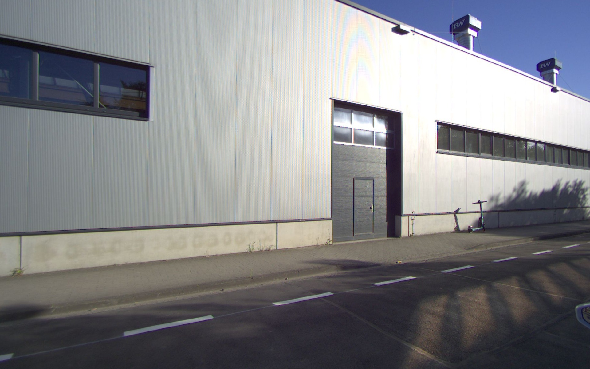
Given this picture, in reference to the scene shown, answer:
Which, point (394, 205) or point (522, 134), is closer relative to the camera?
point (394, 205)

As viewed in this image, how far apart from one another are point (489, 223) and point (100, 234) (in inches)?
579

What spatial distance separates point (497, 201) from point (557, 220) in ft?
14.9

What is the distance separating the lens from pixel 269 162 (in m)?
8.15

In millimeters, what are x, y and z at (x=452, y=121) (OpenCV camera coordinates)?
(6379, -2575, 12402)

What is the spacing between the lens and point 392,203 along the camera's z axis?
10.9m

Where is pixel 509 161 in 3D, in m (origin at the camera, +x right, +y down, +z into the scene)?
(10.30, -1.18, 14.66)

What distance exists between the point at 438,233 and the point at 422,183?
1823 millimetres

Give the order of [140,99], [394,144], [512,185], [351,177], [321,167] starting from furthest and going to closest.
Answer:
[512,185]
[394,144]
[351,177]
[321,167]
[140,99]

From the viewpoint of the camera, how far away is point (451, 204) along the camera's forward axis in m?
12.2

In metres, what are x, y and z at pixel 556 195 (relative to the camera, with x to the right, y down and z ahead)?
(14.70, 0.47, 17.20)

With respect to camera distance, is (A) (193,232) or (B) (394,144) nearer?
(A) (193,232)

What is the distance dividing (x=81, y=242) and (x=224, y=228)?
291 centimetres

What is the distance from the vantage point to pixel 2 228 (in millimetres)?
5441

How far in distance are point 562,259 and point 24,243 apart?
1088cm

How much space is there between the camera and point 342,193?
31.9 feet

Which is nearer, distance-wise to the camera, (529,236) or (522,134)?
(529,236)

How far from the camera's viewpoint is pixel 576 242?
29.2ft

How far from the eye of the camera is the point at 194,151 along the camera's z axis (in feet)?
23.5

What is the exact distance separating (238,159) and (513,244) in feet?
28.3

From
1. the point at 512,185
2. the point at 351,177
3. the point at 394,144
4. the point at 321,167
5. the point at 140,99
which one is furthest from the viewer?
the point at 512,185

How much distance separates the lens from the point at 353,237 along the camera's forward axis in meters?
9.88

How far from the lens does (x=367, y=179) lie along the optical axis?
10.4 metres
